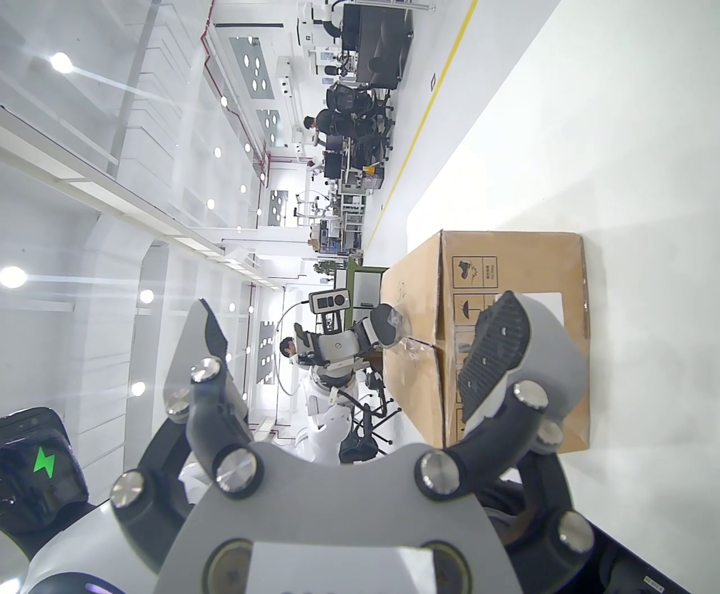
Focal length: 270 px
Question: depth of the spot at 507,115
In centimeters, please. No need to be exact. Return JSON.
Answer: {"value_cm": 41}

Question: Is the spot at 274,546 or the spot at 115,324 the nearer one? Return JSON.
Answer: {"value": "spot at 274,546"}

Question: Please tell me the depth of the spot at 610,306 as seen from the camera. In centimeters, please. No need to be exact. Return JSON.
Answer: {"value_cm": 25}

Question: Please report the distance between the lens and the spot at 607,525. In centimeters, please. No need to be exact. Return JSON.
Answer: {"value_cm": 23}

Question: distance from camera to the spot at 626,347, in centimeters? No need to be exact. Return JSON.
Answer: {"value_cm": 23}

